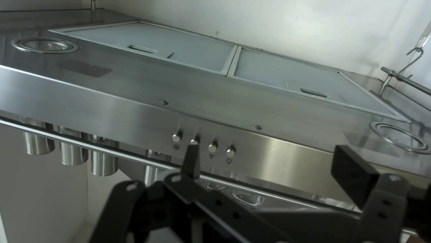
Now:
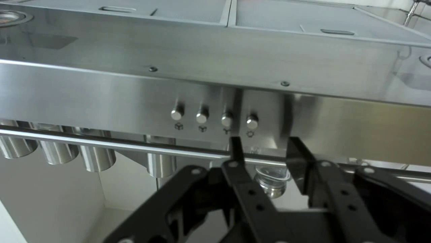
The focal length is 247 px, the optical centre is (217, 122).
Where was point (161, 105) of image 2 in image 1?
[166, 129]
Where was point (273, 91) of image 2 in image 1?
[249, 131]
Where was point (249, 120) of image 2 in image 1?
[228, 150]
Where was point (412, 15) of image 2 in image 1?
[387, 86]
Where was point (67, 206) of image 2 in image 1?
[52, 213]
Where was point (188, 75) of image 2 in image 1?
[189, 110]
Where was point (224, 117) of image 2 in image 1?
[211, 145]
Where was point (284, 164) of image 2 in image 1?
[257, 191]
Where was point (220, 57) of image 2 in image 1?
[215, 100]
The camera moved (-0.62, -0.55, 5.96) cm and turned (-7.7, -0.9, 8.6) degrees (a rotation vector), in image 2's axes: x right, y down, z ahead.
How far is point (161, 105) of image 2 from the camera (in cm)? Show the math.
In image 1: (166, 129)
Lens distortion: small
With the camera's turn undone = (166, 129) rotated by (7.7, 0.9, -8.6) degrees = (169, 103)
Shift in x = 169 - 161 = 8 px, too small to triangulate
Depth ≈ 17.0 cm
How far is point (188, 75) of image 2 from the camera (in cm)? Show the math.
In image 1: (189, 110)
Lens distortion: small
With the camera's turn undone = (189, 110) rotated by (7.7, 0.9, -8.6) degrees = (189, 81)
Shift in y = 81 - 75 = 6 px, too small to triangulate
Depth ≈ 16.6 cm
